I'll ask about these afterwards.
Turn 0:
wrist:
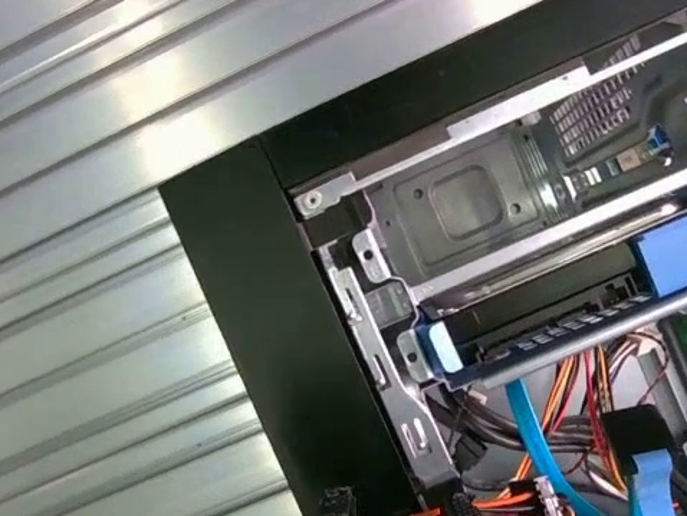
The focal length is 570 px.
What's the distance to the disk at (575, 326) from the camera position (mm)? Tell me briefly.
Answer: Estimated at 185 mm.
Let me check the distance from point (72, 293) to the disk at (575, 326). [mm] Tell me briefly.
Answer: Just about 297 mm.
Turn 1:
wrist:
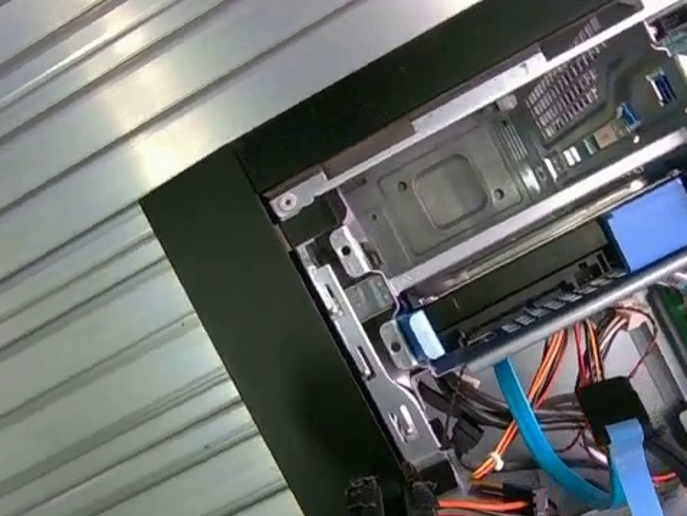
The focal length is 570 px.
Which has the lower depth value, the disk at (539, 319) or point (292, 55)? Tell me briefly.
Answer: Should be the disk at (539, 319).
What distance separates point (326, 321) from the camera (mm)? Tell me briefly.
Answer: Maybe 179 mm.
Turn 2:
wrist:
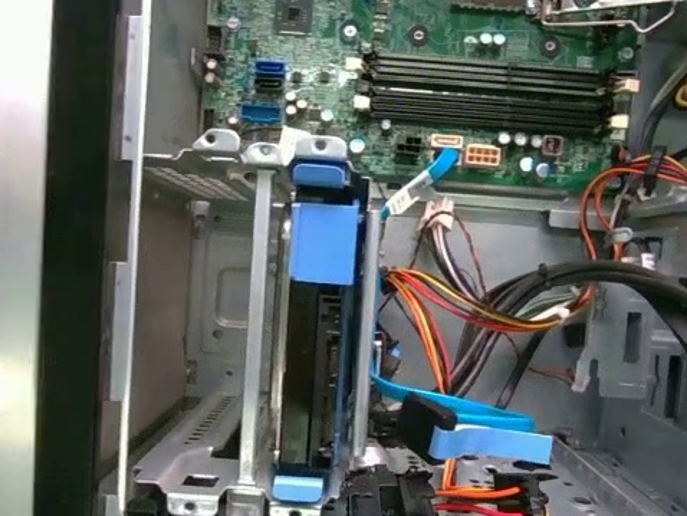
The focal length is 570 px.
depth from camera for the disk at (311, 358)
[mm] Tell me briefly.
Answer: Approximately 193 mm.
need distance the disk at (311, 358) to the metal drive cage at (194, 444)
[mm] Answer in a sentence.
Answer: That's roughly 75 mm.
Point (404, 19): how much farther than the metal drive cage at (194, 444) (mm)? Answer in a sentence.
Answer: Point (404, 19) sits 99 mm further back.
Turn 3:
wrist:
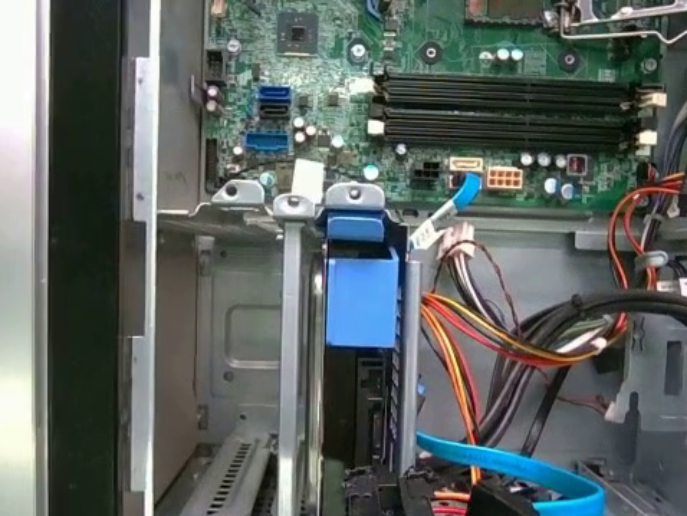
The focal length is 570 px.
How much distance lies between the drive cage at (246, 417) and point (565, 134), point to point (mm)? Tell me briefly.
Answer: Best guess: 234 mm.
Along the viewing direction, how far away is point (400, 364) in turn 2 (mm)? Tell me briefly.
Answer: Maybe 337 mm.
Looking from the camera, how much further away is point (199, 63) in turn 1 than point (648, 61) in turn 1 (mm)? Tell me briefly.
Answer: About 163 mm.
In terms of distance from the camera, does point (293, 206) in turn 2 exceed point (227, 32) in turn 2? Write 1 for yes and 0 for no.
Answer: 0
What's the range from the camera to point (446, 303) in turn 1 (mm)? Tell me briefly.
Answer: Maybe 191 mm.
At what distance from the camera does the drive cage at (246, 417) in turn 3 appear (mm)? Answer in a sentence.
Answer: The drive cage at (246, 417) in turn 3 sits about 319 mm away.
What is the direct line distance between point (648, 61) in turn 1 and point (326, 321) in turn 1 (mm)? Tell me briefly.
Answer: 136 mm
